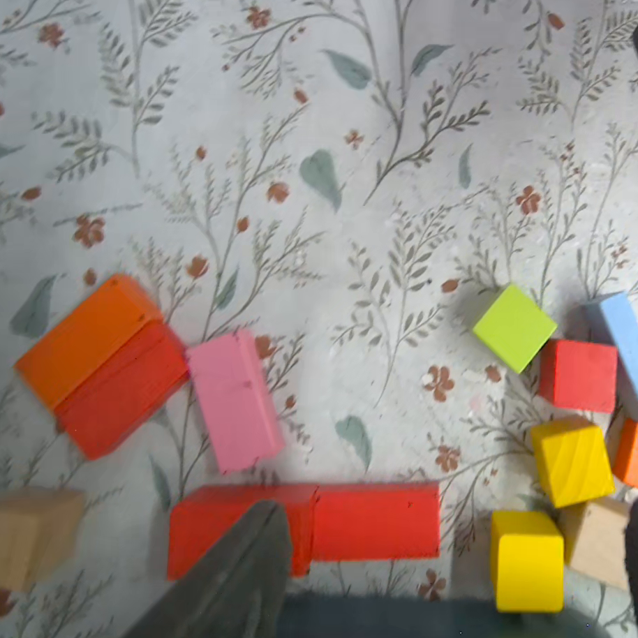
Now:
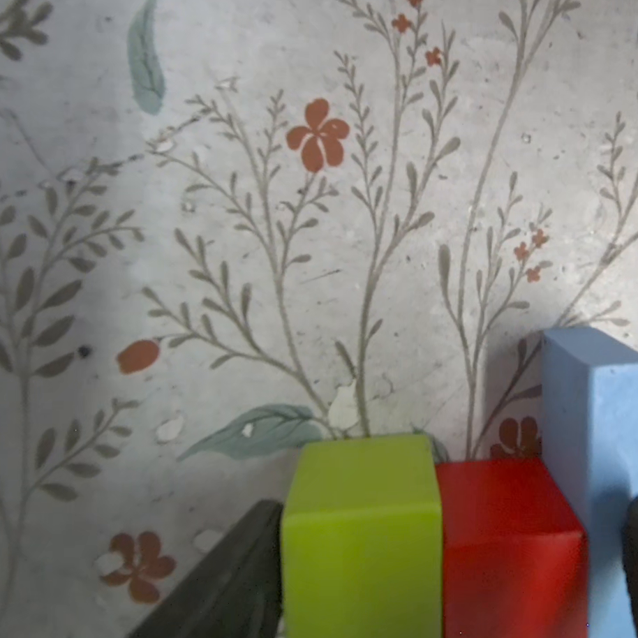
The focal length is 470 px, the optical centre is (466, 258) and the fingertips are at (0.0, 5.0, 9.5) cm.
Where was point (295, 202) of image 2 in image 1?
[517, 226]
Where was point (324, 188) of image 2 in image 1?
[529, 221]
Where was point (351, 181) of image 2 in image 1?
[540, 219]
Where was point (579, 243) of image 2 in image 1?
out of view
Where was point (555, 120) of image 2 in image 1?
[629, 198]
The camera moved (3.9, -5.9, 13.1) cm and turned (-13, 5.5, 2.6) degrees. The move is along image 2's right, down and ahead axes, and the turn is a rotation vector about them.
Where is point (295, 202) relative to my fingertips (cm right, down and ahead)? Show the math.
Match in image 1: (517, 226)
Lens distortion: small
With the camera's turn undone = (517, 226) rotated by (13, -5.5, -2.6) degrees = (469, 114)
Parallax in x = 469 - 295 = 174 px
Pixels from centre = 469 - 466 = 3 px
Depth = (focal length · move right - pixels from centre · move ahead) / parallax = (470 · 3.9 - 3 · 13.1) / 174 = (1833 - 39.3) / 174 = 1793.7 / 174 = 10.3 cm
Right of the camera = (x - centre x) · depth / focal length = (295 - 466) · 10.3 / 470 = -3.7 cm
Down from the camera = (y - centre y) · depth / focal length = (202 - 258) · 10.3 / 470 = -1.2 cm
Offset = (right, down, depth) - fingertips = (-3.7, -1.2, 10.3) - (0.0, 5.0, 9.5) = (-3.7, -6.2, 0.8) cm
Between the fingers? no
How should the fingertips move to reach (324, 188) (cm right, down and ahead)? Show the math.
Match in image 1: (529, 221)
Lens distortion: small
With the camera's turn undone = (529, 221) rotated by (13, -5.5, -2.6) degrees = (481, 109)
Parallax in x = 481 - 324 = 157 px
Pixels from centre = 481 - 466 = 15 px
Depth = (focal length · move right - pixels from centre · move ahead) / parallax = (470 · 3.9 - 15 · 13.1) / 157 = (1833 - 196.5) / 157 = 1636.5 / 157 = 10.4 cm
Right of the camera = (x - centre x) · depth / focal length = (324 - 466) · 10.4 / 470 = -3.1 cm
Down from the camera = (y - centre y) · depth / focal length = (188 - 258) · 10.4 / 470 = -1.5 cm
Offset = (right, down, depth) - fingertips = (-3.1, -1.5, 10.4) - (0.0, 5.0, 9.5) = (-3.1, -6.5, 0.9) cm
Between the fingers? no
